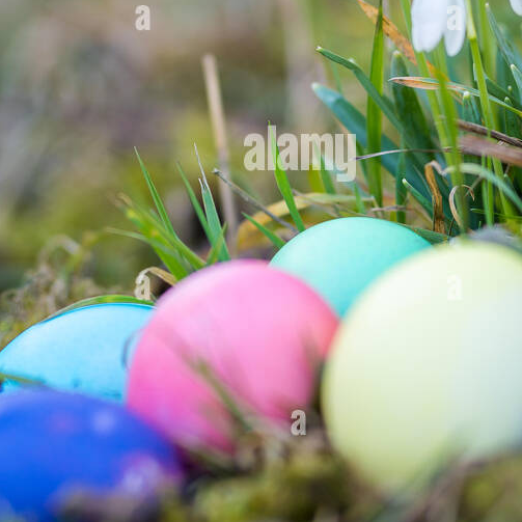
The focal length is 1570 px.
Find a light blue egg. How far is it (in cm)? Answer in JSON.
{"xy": [72, 352], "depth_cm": 32.3}
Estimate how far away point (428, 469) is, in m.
0.27
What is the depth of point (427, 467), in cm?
27.2
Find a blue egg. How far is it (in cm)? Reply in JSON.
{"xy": [35, 465], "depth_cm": 27.6}
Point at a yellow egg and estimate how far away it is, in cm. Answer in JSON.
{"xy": [446, 362], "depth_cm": 27.2}
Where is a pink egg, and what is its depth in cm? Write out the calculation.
Location: (231, 352)
Endpoints: (132, 409), (321, 298)
Size in pixels = sqrt((321 - 132)^2 + (409 - 298)^2) = 219 px
Real size: about 4.1 cm
Depth = focal length * real size / size in pixels = 1570 * 4.1 / 219 = 29.4 cm
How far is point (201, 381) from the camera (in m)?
0.29
